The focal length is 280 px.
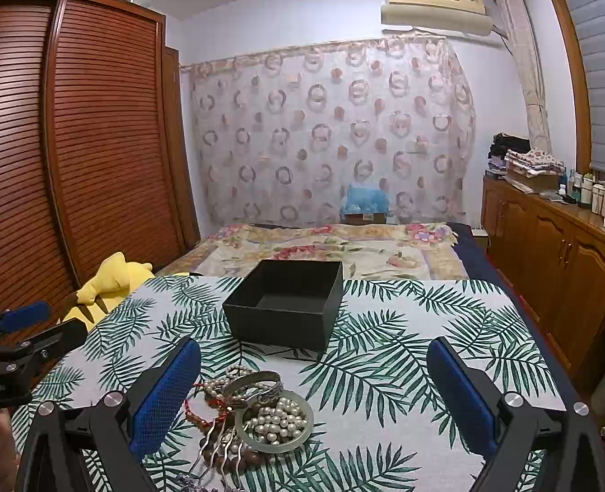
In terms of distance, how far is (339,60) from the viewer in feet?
5.910

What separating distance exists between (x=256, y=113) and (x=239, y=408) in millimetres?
2249

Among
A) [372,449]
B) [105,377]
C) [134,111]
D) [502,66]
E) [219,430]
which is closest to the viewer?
[372,449]

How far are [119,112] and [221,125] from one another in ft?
4.206

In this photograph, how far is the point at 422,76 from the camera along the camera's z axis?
1.698m

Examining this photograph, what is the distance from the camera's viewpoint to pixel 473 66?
1546 millimetres

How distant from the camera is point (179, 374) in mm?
87

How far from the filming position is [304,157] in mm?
2142

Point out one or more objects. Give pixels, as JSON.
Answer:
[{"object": "silver bangle", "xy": [253, 388]}, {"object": "pale green bangle", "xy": [275, 422]}, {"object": "slatted wardrobe", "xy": [45, 162]}]

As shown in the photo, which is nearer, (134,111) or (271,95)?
(134,111)

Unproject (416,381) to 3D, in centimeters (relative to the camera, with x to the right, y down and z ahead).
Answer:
(11.9, 14.0, 24.8)

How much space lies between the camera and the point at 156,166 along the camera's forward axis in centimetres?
125.7

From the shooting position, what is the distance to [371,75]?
180.0 centimetres

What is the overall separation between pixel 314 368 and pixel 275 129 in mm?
2115

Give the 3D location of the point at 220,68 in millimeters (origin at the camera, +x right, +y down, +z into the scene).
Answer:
(-715, -1532, 1973)

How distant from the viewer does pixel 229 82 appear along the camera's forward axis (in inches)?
79.02

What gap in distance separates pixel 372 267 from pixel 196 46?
2.458 metres

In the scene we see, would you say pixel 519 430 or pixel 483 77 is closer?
pixel 519 430
